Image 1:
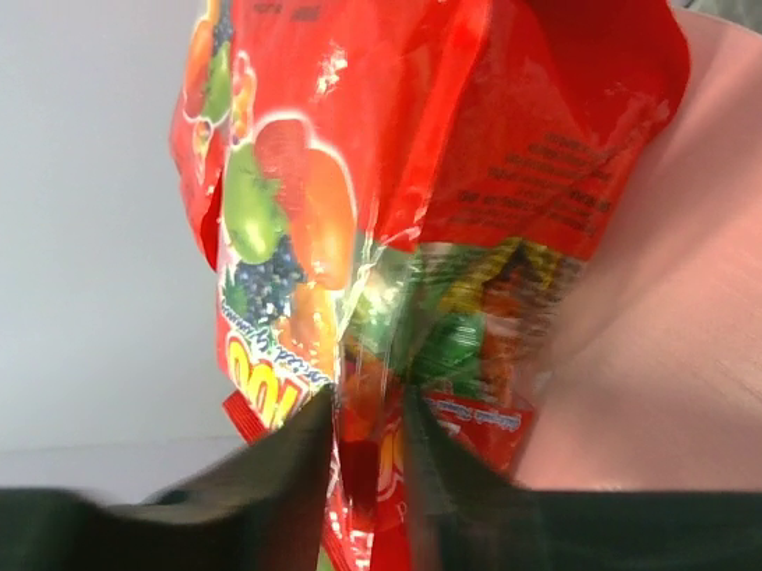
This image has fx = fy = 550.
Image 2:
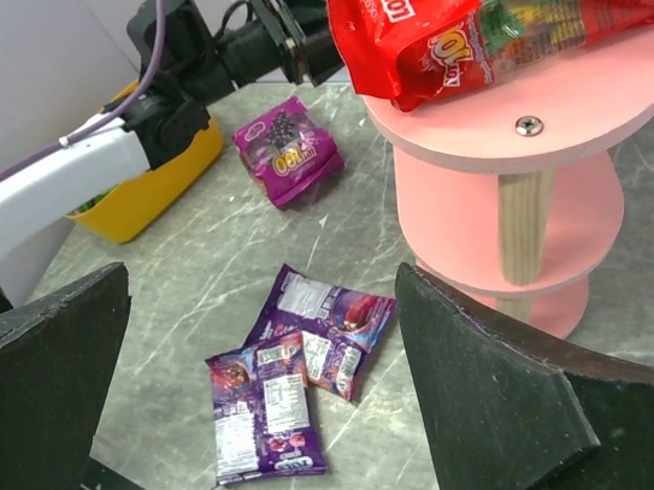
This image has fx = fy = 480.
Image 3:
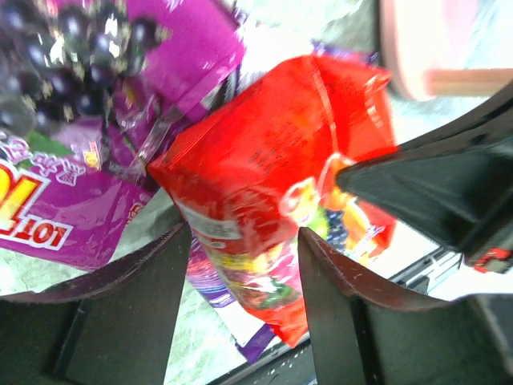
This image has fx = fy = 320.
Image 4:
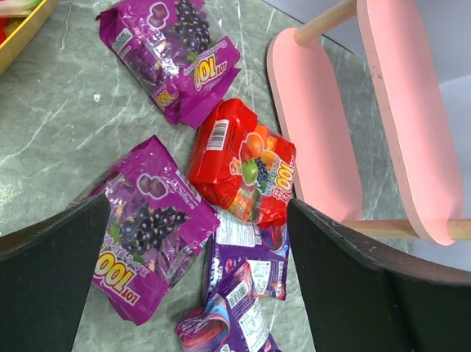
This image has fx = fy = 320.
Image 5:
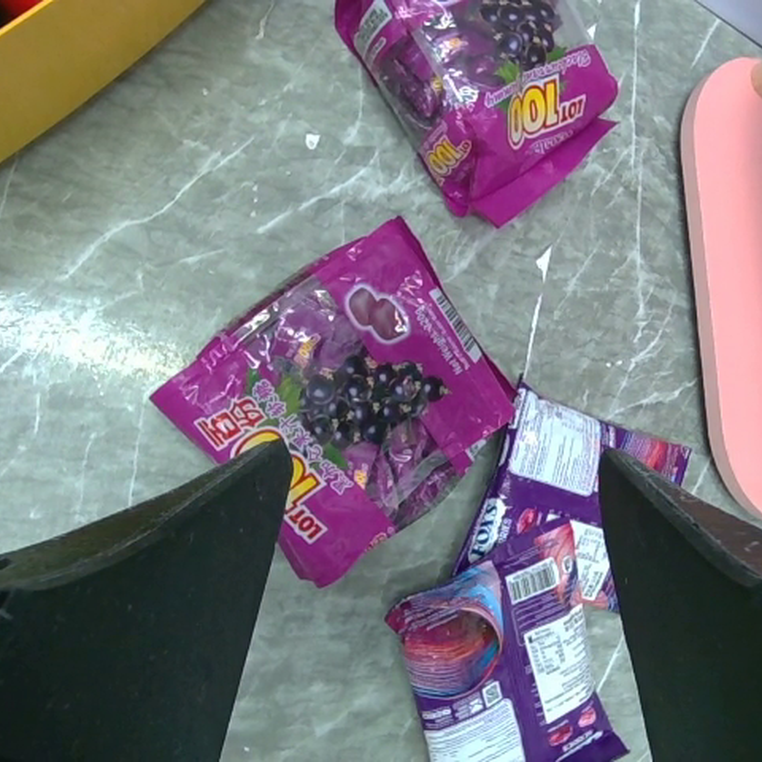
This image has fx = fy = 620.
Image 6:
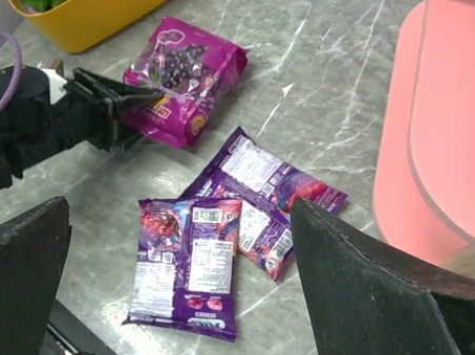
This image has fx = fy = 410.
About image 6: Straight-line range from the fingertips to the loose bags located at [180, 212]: 37.1 centimeters.
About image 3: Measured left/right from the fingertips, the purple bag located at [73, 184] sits 7.6 centimeters to the left.
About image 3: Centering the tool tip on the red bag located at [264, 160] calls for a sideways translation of 1.0 centimeters to the right.
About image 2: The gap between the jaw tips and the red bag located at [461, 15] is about 17.8 centimeters.
